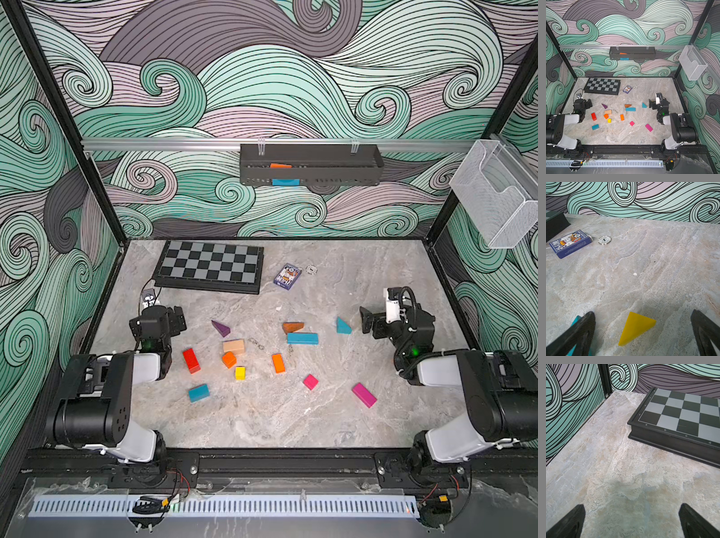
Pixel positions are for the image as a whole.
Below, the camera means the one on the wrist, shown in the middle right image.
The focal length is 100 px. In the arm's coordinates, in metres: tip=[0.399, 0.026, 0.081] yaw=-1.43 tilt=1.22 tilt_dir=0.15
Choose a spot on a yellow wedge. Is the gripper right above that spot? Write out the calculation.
Yellow wedge: at (635, 328)
Going straight down, the gripper lands at: (642, 339)
Gap right in the picture ~ -0.009 m
Gap up in the picture ~ 0.010 m
Picture right, in the arm's axes = (cos(yaw), sin(yaw)) = (cos(-1.43), sin(-1.43)) = (0.140, -0.990)
Picture up, in the arm's axes = (-sin(yaw), cos(yaw)) = (0.990, 0.140)
Move = gap right * picture right + gap up * picture up = -0.009 * (0.140, -0.990) + 0.010 * (0.990, 0.140) = (0.009, 0.010) m
New position = tip + move = (0.399, 0.026) + (0.009, 0.010) = (0.408, 0.036) m
Length of the move = sqrt(0.009**2 + 0.010**2) = 0.013 m
Lined up (within 0.02 m)? 0.013 < 0.02, so yes
